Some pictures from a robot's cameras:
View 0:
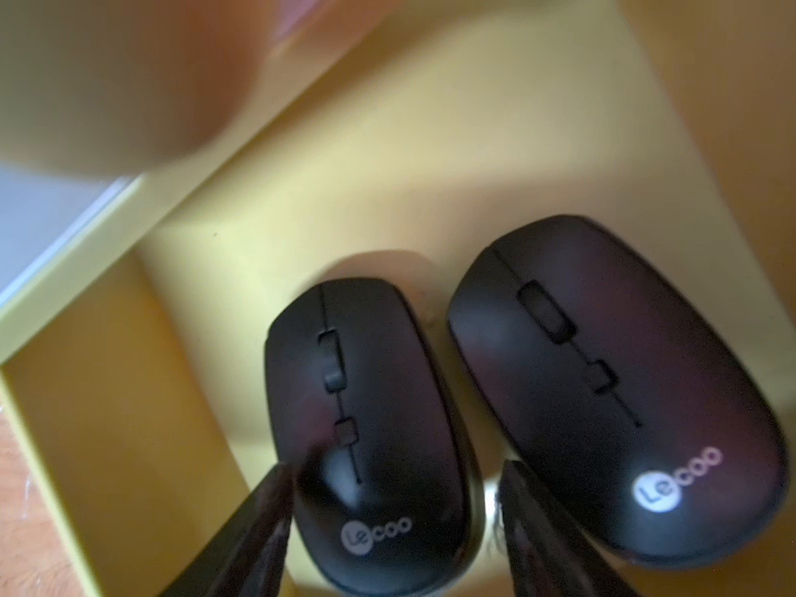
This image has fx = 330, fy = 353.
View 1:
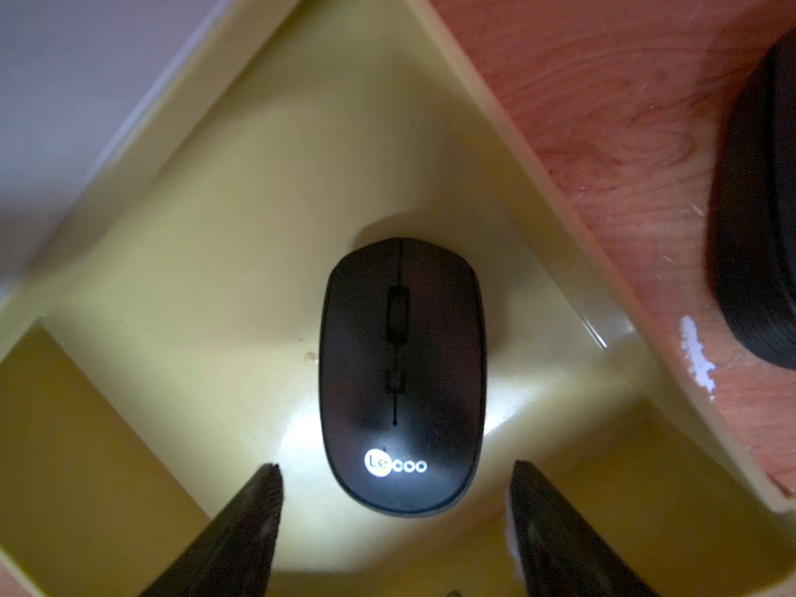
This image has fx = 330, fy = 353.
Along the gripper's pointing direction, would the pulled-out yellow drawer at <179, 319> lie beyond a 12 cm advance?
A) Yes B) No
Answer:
B)
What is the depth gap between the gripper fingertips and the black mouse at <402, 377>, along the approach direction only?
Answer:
2.1 cm
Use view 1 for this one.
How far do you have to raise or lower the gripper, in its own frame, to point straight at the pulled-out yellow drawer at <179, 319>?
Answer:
up 1.1 cm
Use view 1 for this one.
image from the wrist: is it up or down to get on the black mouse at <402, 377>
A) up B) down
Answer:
A)
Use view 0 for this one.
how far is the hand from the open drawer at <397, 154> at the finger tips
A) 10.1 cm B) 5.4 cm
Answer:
A)
